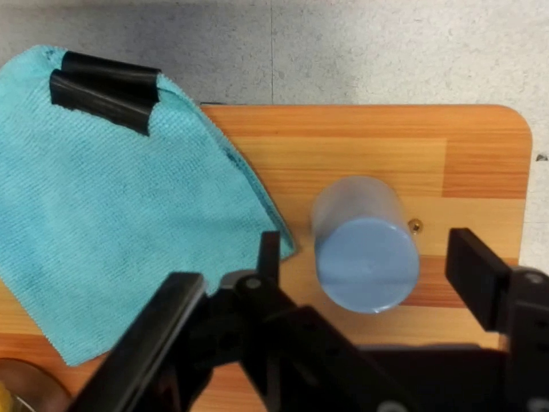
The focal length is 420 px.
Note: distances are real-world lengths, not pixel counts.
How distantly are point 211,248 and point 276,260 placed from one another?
0.099m

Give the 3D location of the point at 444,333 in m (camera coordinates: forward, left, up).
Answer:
(0.233, -0.097, -0.073)

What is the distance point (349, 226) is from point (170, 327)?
0.263ft

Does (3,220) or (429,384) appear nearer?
(429,384)

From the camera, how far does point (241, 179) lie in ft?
0.711

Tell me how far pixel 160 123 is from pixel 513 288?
0.549 feet

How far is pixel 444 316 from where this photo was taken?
9.15 inches

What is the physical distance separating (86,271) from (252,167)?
109 mm

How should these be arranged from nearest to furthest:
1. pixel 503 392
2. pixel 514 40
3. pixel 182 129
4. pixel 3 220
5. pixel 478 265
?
pixel 503 392
pixel 478 265
pixel 182 129
pixel 3 220
pixel 514 40

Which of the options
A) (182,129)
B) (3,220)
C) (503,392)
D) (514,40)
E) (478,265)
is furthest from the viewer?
(514,40)

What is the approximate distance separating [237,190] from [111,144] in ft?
0.222

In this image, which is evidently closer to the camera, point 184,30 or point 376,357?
point 376,357

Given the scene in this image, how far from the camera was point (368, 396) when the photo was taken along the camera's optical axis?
7.1 cm

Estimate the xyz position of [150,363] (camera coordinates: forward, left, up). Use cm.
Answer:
(8.9, 2.6, -3.3)

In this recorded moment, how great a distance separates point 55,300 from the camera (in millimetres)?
248

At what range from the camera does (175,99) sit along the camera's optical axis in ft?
0.694

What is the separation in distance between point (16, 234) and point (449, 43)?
0.735 meters

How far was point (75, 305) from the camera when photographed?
0.246 m

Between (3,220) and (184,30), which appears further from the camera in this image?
(184,30)

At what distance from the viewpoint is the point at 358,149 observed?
0.226 meters

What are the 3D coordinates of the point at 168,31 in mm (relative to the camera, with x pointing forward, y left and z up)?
(792, 195, 323)

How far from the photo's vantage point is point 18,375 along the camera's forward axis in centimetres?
25.7

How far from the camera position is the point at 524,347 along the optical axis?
0.281ft
